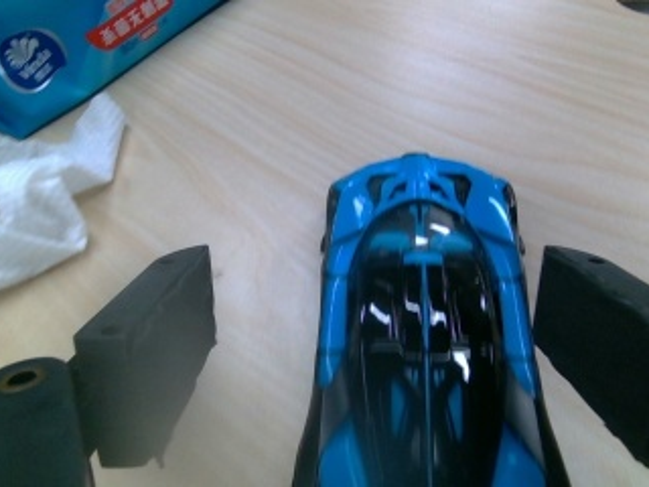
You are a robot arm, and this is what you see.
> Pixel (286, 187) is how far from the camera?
20.0 cm.
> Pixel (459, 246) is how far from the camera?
11.2 cm.
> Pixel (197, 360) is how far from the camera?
9.0 cm.
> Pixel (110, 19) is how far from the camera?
24.6 cm.
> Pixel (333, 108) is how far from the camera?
22.5 cm.
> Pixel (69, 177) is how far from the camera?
19.8 cm.
